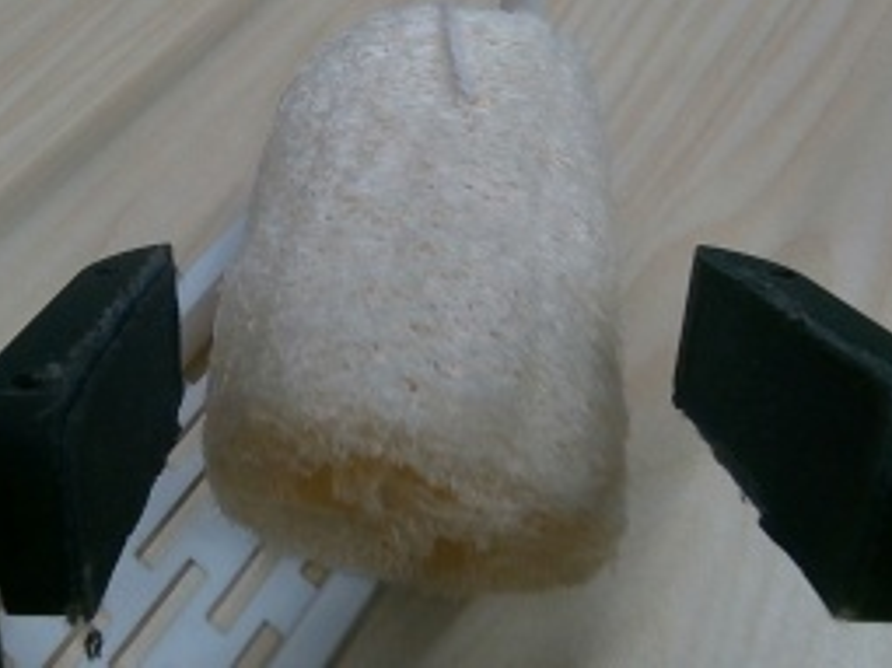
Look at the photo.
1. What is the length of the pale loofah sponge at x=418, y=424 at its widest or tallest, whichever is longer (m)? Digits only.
0.089
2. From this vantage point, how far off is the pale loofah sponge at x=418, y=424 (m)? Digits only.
0.094
